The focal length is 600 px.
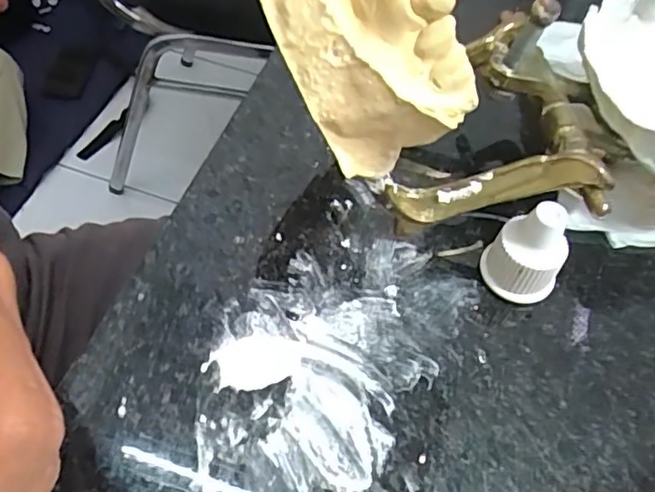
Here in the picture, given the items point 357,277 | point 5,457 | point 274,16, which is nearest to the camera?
point 5,457

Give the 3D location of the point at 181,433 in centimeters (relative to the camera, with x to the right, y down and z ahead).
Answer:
(-3.3, 4.2, 13.6)

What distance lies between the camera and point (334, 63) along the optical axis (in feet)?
0.40

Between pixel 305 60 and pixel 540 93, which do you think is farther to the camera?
pixel 540 93

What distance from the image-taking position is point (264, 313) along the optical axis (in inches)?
6.06

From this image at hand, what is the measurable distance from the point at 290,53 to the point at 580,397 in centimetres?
10.6

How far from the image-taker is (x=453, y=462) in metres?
0.14

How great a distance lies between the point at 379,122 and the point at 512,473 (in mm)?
83

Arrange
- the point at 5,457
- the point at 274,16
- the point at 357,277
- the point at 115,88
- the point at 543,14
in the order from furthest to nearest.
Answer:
the point at 115,88, the point at 357,277, the point at 543,14, the point at 274,16, the point at 5,457

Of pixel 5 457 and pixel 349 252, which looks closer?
pixel 5 457

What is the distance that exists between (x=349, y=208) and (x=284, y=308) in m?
0.04

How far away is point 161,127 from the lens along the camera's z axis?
4.402 feet

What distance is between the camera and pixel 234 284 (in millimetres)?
158

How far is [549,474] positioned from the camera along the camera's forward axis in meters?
0.14

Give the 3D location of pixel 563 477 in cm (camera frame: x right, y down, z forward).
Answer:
(5.3, 5.2, 13.6)

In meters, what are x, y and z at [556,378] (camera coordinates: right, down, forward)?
(0.057, 0.033, 0.150)

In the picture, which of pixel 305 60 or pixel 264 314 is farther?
pixel 264 314

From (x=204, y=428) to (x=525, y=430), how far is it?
0.07 meters

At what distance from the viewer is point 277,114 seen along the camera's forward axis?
7.63 inches

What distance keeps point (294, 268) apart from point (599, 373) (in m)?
0.08

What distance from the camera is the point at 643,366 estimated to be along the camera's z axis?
0.15 metres

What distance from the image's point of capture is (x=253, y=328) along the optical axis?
0.15m
